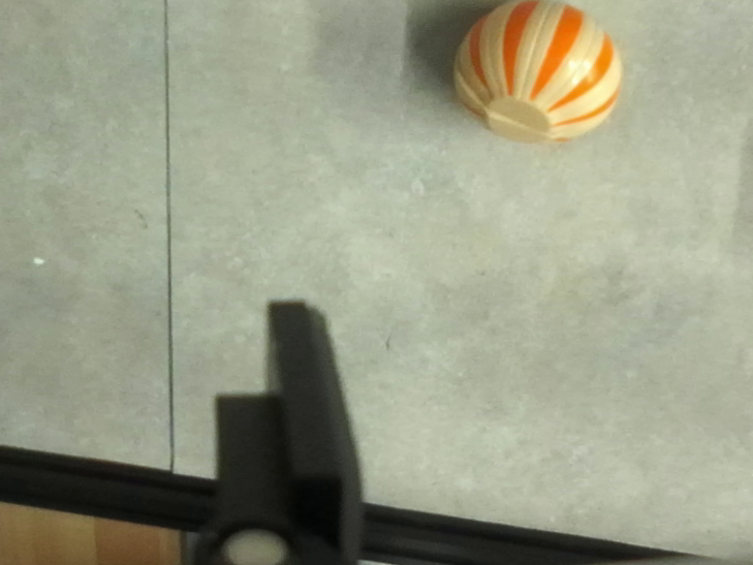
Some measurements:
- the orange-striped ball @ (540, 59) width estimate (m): 0.054
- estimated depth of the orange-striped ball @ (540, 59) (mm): 361
